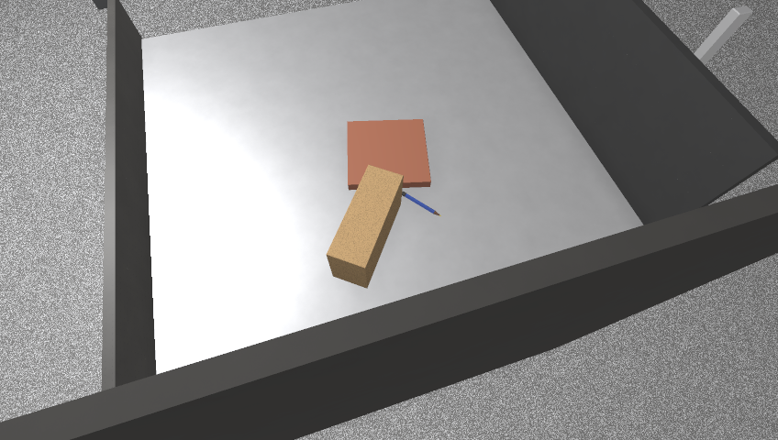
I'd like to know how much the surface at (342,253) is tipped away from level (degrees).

1 deg

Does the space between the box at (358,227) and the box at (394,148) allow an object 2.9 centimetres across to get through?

Nope

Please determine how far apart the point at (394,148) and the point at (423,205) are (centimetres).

17.2 centimetres

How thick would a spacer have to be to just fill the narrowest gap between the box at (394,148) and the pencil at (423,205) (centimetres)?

1.3 centimetres

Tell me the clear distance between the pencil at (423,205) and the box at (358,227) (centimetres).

2.1 centimetres

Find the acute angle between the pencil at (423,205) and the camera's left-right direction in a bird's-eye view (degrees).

35 deg

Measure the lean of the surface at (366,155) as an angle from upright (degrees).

90 deg

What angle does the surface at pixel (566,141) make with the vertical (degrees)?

90 deg

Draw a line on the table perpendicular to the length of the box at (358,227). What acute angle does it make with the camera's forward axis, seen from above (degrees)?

70 deg

